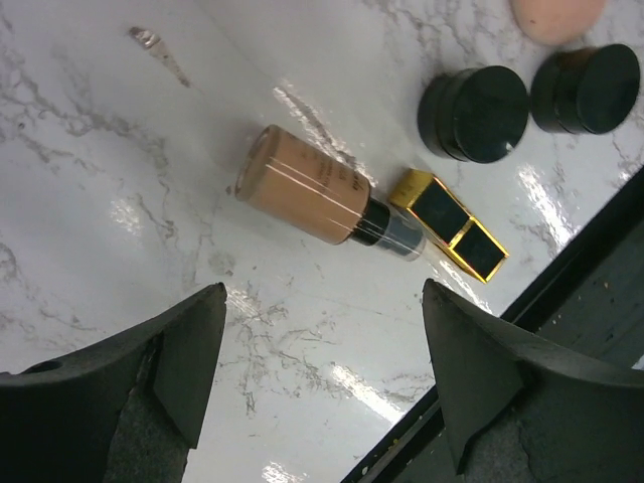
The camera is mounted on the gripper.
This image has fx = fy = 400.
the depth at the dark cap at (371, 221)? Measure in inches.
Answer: 7.2 inches
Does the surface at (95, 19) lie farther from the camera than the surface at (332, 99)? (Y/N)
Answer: N
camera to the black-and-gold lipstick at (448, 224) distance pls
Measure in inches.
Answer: 8.2 inches
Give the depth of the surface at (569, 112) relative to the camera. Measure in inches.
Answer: 8.2 inches
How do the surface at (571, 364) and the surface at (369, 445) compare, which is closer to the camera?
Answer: The surface at (571, 364)
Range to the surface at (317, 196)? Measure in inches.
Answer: 6.5 inches
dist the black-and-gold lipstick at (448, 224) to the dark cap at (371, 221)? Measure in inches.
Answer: 2.0 inches
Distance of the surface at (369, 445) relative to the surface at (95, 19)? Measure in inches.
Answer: 11.1 inches
